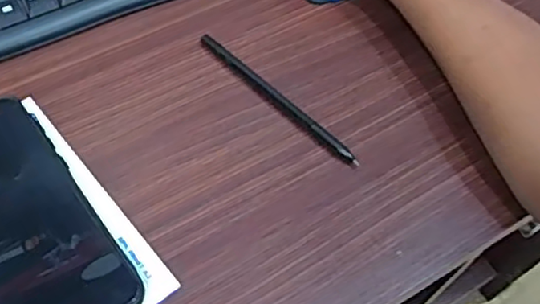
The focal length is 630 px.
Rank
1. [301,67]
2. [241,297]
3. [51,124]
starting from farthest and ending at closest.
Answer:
1. [301,67]
2. [51,124]
3. [241,297]

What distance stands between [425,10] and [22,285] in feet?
1.01

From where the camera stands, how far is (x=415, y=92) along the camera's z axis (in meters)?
0.45

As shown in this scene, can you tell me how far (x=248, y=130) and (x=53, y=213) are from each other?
0.448 feet

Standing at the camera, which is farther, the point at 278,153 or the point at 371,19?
the point at 371,19

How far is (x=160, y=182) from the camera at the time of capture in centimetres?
39.0

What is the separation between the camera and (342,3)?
1.585 feet

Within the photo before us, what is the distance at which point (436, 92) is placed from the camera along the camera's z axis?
0.45 m

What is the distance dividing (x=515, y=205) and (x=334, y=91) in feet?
0.44

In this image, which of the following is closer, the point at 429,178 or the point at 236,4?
the point at 429,178

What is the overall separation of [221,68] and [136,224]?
131mm

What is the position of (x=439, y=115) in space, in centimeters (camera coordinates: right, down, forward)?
(11.3, -2.5, 44.1)

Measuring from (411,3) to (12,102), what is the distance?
0.28 meters

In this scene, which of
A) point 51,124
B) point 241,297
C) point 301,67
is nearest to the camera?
point 241,297

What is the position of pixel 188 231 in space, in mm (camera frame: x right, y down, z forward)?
(-48, 47, 375)

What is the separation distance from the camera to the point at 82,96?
16.23 inches

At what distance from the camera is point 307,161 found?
0.41 metres

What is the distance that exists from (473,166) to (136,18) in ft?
0.82

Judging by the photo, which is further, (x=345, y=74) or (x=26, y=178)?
(x=345, y=74)

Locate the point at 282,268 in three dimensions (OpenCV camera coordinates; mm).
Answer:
(6, 66, 370)

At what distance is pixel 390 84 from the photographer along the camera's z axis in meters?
0.45

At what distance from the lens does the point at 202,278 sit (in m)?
0.36

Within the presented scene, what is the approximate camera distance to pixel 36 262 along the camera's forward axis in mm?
337
